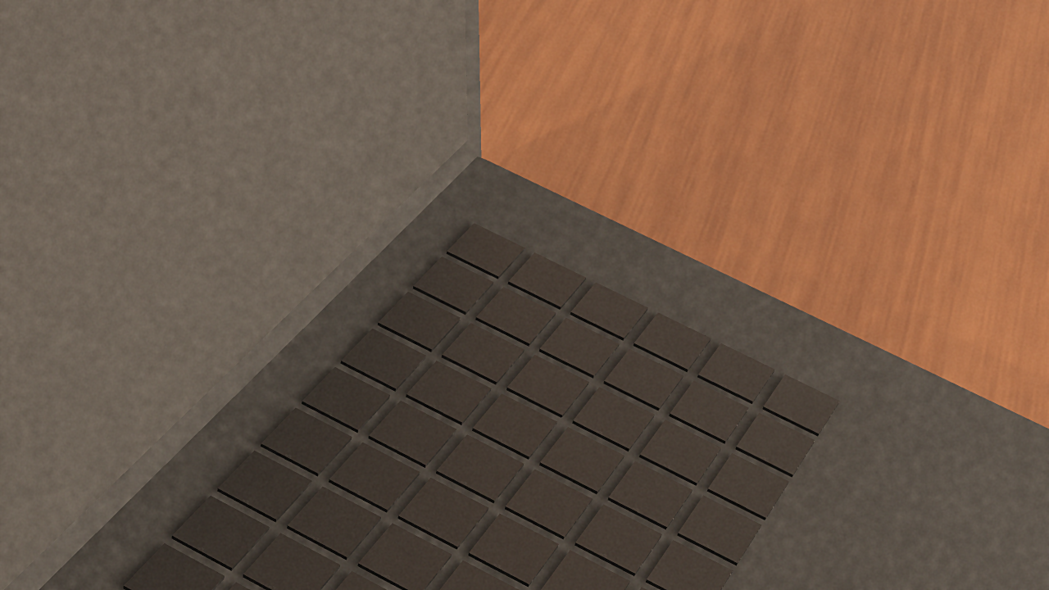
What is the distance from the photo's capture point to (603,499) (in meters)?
0.546

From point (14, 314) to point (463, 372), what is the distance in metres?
0.148

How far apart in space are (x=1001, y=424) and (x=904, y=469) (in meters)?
0.039

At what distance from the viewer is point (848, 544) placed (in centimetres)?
55.2

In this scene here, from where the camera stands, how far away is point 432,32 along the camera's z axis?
0.596 meters

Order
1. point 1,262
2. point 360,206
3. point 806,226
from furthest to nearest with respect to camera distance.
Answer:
point 806,226 > point 360,206 > point 1,262

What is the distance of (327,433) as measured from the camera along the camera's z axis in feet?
1.778

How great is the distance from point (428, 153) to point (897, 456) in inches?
5.90

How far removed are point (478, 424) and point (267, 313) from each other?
0.059m

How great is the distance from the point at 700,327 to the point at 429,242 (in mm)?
77

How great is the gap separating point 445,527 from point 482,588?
20 mm

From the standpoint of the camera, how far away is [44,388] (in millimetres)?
469

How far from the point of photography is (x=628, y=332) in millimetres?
595

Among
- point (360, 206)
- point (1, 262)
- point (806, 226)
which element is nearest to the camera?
point (1, 262)

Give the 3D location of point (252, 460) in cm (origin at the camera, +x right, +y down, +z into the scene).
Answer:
(-6.4, 3.9, 52.9)

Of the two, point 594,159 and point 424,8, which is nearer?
point 424,8

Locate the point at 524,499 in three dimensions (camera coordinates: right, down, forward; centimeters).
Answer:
(0.0, 4.9, 53.9)

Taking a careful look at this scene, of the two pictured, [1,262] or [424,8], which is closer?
[1,262]

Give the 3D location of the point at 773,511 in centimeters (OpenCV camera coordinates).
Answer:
(6.2, 5.4, 55.5)

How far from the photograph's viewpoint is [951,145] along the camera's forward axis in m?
0.723

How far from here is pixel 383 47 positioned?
57.2 centimetres

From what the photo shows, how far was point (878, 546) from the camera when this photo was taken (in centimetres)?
55.4
